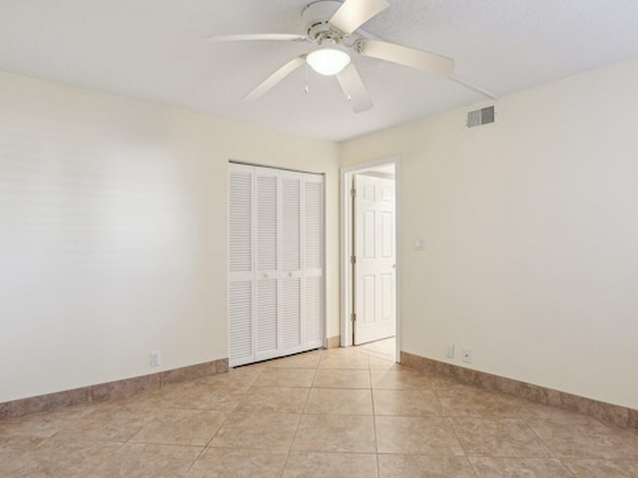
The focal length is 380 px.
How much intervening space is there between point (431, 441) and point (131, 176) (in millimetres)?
3094

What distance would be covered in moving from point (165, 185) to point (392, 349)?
3.08 meters

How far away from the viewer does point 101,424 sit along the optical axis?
8.72ft

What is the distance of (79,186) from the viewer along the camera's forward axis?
307 centimetres

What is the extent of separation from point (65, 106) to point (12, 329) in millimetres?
1712

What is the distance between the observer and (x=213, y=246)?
3.76 m

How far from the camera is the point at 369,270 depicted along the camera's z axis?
15.8 feet

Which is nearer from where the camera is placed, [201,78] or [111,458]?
[111,458]

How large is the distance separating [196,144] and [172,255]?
3.51 feet

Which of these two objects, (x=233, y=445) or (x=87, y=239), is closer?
(x=233, y=445)

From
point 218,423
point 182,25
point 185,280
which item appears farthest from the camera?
point 185,280

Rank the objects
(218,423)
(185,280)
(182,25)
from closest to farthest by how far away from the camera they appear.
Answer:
1. (182,25)
2. (218,423)
3. (185,280)

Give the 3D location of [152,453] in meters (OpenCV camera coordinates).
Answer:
(-1.00, 1.29, 2.27)

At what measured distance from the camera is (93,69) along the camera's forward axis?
2.76m

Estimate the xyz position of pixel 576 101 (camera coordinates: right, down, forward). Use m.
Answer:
(1.90, -1.01, 2.81)

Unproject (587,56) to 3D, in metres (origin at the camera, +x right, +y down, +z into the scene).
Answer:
(1.77, -1.20, 2.52)

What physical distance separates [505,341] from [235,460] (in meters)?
2.32

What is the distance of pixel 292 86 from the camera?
3.02 meters

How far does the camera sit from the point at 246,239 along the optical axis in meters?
4.02

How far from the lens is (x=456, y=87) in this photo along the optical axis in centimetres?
307

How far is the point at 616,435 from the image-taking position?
94.6 inches

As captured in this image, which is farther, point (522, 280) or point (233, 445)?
point (522, 280)

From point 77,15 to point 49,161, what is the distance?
4.18 feet
